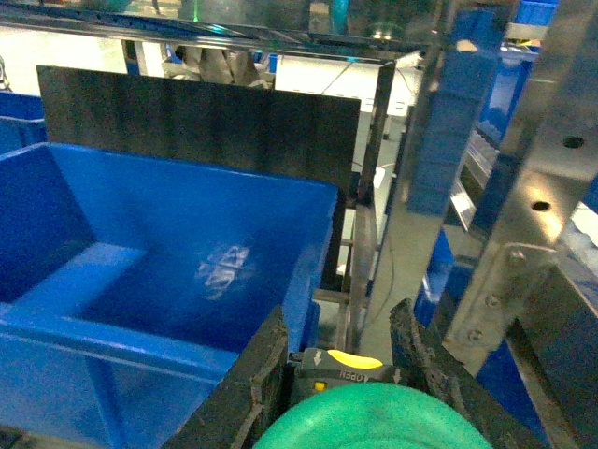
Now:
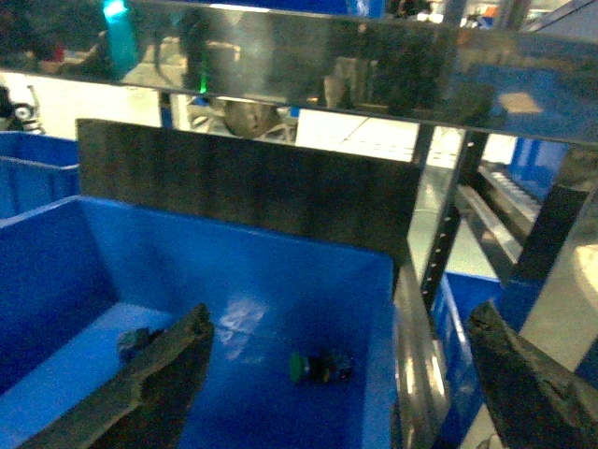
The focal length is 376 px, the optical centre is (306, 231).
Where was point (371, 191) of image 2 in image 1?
[316, 126]
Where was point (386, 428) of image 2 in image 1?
[301, 302]
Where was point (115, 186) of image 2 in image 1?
[80, 132]
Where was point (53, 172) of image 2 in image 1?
[22, 125]
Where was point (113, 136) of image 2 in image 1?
[73, 82]
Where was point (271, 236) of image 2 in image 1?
[228, 172]
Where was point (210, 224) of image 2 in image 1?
[172, 163]
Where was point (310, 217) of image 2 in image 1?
[263, 153]
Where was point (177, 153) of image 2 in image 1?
[136, 97]
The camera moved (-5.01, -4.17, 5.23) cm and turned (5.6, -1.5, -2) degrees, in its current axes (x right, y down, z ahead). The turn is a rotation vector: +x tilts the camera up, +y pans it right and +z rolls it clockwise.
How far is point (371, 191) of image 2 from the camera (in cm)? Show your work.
In image 1: (316, 126)
Lens distortion: small
Without the rotation = (316, 126) rotated by (-5.6, 1.5, 2) degrees = (328, 165)
Disparity in x = 328 - 371 = -43 px
Pixels from centre = 328 - 306 = 22 px
Depth = (focal length × move right - pixels from centre × move ahead) / disparity = (376 × (-5.01) - 22 × 5.23) / (-43) = (-1883.76 - 115.06) / (-43) = -1998.82 / (-43) = 46.5 cm
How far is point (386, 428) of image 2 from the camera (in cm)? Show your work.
In image 1: (301, 302)
Lens distortion: small
Without the rotation = (301, 302) rotated by (-5.6, 1.5, 2) degrees = (308, 341)
Disparity in y = 341 - 428 = -87 px
Pixels from centre = 341 - 231 = 110 px
Depth = (focal length × move down - pixels from centre × move ahead) / disparity = (376 × (-4.17) - 110 × 5.23) / (-87) = (-1567.92 - 575.3) / (-87) = -2143.22 / (-87) = 24.6 cm
